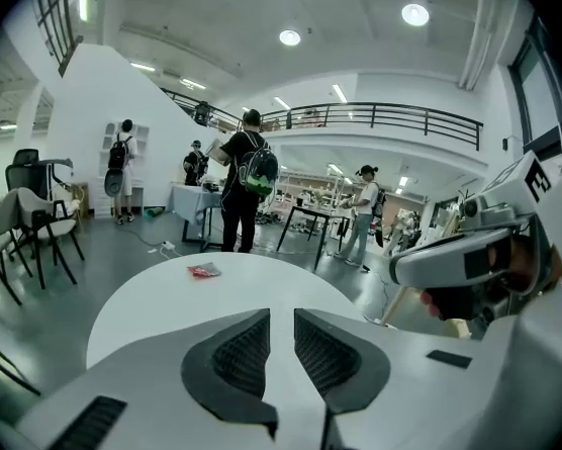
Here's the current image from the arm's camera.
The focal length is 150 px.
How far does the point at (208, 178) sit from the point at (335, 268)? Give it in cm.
216.2 centimetres
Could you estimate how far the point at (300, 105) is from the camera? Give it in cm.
666.6 centimetres
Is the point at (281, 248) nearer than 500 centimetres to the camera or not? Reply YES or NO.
YES
